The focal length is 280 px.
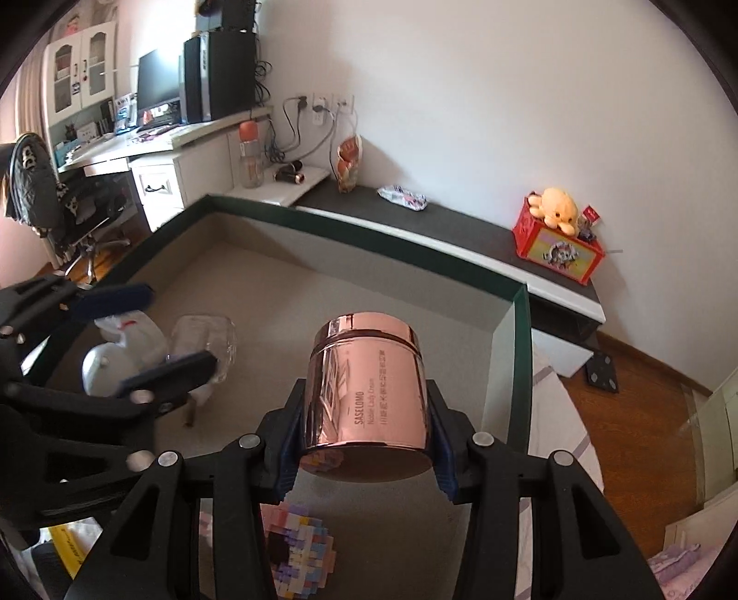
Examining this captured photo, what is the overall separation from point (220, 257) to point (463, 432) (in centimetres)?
24.6

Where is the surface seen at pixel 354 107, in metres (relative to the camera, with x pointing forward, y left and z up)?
(0.877, 0.034, 0.800)

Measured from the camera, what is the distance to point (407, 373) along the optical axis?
0.094 metres

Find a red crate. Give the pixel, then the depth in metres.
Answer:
(559, 247), 0.795 metres

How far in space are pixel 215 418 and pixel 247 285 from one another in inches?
4.46

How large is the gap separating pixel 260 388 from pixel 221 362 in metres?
0.029

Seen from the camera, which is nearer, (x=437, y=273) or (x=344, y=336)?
(x=344, y=336)

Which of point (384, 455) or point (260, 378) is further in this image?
point (260, 378)

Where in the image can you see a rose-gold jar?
[369, 397]

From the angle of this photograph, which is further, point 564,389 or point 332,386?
point 564,389

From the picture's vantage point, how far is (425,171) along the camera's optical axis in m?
0.992

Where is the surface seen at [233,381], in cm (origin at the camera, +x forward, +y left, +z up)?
(16.4, 8.3, -4.2)

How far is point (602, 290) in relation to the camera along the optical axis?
3.315 ft

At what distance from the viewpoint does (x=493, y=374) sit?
0.176 m

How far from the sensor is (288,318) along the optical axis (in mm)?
202

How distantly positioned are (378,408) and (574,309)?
97.4 centimetres

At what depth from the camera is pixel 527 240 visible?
32.75 inches

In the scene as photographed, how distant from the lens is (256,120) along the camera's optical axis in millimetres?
899

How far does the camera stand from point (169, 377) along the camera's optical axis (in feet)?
0.311
